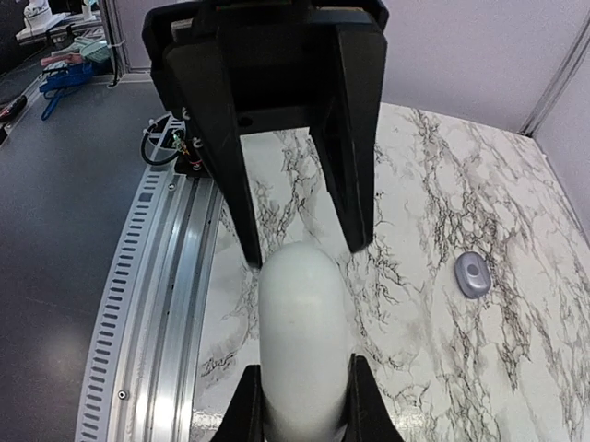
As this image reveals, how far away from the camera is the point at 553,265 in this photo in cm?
40.6

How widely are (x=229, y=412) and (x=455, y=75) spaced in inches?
29.84

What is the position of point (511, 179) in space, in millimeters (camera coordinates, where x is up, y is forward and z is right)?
(78, 514, 439)

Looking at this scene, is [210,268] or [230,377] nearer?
[230,377]

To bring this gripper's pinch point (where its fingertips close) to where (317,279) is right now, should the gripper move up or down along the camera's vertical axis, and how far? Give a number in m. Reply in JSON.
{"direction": "up", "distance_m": 0.036}

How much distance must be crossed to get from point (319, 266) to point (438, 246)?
0.380 metres

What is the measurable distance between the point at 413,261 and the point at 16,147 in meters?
0.714

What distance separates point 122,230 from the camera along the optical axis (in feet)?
1.232

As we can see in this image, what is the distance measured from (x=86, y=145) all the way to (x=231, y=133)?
0.497 metres

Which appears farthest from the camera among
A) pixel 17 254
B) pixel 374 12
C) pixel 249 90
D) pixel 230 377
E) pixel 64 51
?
pixel 64 51

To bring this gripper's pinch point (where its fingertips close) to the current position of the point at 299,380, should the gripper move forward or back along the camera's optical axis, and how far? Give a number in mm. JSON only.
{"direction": "back", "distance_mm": 21}

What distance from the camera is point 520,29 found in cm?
47.3

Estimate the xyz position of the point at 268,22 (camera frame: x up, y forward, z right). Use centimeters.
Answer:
(7.0, 9.8, -0.7)

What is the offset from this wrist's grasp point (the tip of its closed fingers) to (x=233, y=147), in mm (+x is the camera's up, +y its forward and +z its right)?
(74, 3, -18)

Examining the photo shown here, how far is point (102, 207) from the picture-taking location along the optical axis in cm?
39.2

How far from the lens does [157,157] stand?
0.453 meters

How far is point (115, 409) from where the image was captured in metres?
0.254

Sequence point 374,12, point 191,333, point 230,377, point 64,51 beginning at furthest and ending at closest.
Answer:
point 64,51 → point 191,333 → point 230,377 → point 374,12

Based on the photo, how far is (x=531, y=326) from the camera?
0.342m

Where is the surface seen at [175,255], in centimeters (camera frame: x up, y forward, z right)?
(-4.4, 36.3, -13.4)

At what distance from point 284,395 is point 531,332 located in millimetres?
450

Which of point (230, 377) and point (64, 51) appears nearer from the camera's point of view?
point (230, 377)

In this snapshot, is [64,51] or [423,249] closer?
[423,249]

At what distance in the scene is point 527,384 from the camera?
0.966 ft

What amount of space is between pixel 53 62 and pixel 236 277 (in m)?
0.694

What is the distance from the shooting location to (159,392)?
0.272 meters

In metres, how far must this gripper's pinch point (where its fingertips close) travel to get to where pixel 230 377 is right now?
0.232
